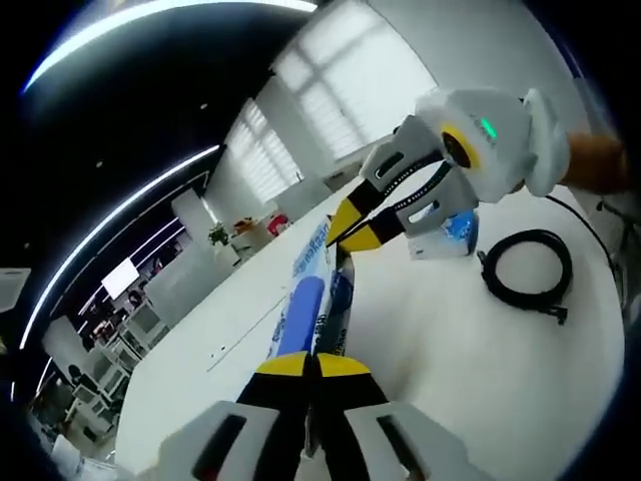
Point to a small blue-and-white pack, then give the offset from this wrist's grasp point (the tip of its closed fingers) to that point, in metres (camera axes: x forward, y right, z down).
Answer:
[458, 231], offset (0.124, 0.201, -0.083)

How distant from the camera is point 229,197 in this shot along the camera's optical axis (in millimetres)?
5270

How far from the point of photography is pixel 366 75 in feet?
5.295

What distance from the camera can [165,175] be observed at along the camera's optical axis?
3124mm

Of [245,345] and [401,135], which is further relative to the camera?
[245,345]

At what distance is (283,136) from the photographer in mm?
2893

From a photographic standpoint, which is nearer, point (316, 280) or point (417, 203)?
point (417, 203)

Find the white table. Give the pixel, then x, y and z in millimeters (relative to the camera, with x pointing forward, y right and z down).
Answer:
(461, 390), at (115, 117, 110)

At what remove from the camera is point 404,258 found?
1.067 ft

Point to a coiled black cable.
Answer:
(527, 276)

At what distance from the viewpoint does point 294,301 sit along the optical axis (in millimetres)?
167

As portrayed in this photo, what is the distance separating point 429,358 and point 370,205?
0.492 feet

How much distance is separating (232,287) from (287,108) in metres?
2.813

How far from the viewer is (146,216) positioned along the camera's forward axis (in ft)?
13.782

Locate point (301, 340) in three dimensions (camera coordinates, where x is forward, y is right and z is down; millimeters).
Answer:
(128, -9, 55)

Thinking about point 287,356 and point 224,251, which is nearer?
point 287,356

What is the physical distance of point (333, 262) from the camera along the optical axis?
166 millimetres

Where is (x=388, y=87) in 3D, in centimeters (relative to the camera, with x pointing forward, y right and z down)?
(159.2, 74.0, -173.2)

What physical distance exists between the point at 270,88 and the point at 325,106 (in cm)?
101.3

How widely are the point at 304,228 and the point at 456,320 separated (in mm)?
740
